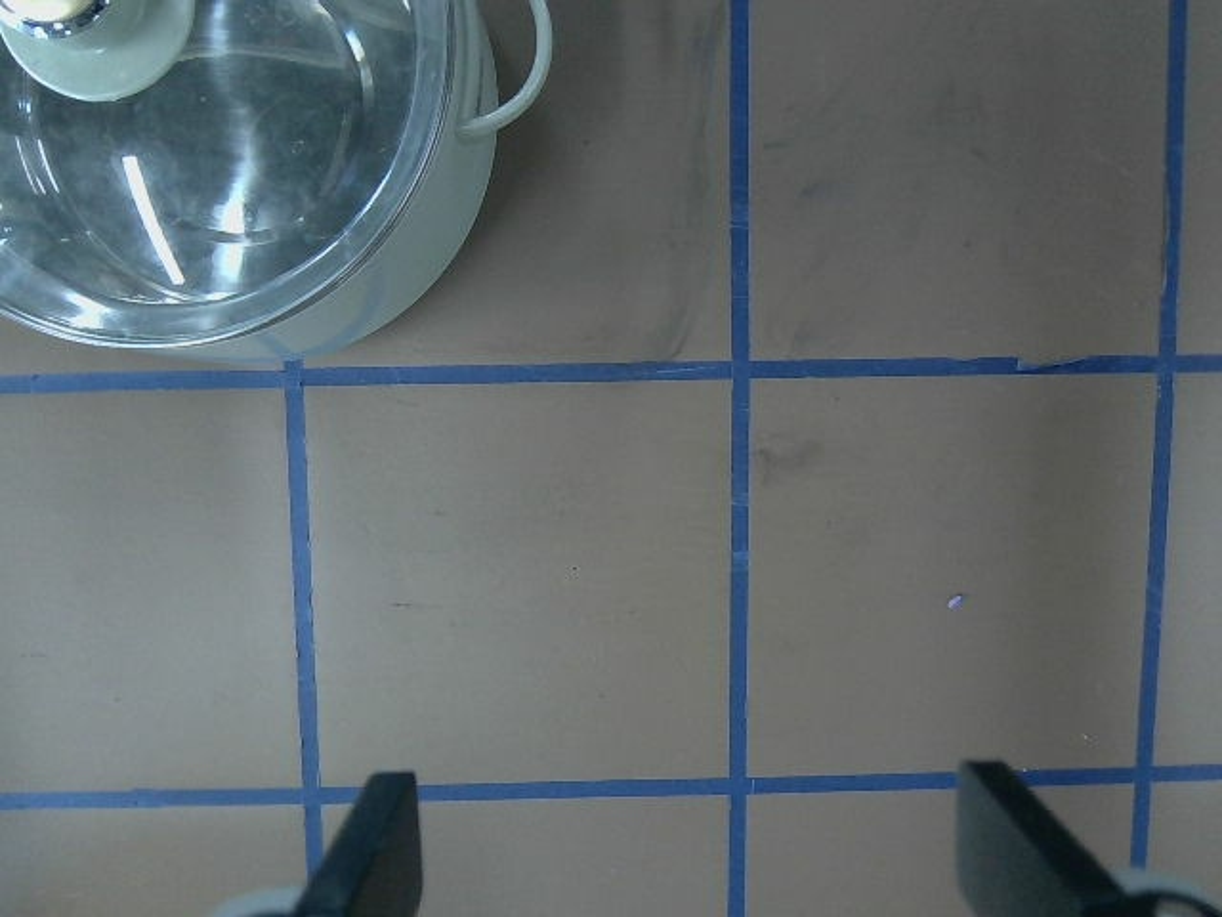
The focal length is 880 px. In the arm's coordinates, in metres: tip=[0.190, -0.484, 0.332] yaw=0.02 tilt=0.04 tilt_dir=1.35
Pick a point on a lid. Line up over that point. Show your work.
Lid: pixel (184, 211)
Going straight down, the gripper lands at: (633, 533)
Offset right in the picture ~ -0.202 m
Offset up in the picture ~ 0.162 m
Picture right, in the arm's axes = (cos(yaw), sin(yaw)) = (cos(0.02), sin(0.02)) = (1.000, 0.020)
Picture up, in the arm's axes = (-sin(yaw), cos(yaw)) = (-0.020, 1.000)
Move = offset right * picture right + offset up * picture up = -0.202 * (1.000, 0.020) + 0.162 * (-0.020, 1.000) = (-0.205, 0.158) m
Target = tip + move = (0.190, -0.484) + (-0.205, 0.158) = (-0.015, -0.326) m
Distance to move = sqrt((-0.205)**2 + 0.158**2) = 0.259 m
Already lined up (within 0.02 m)? 0.259 >= 0.02, so no
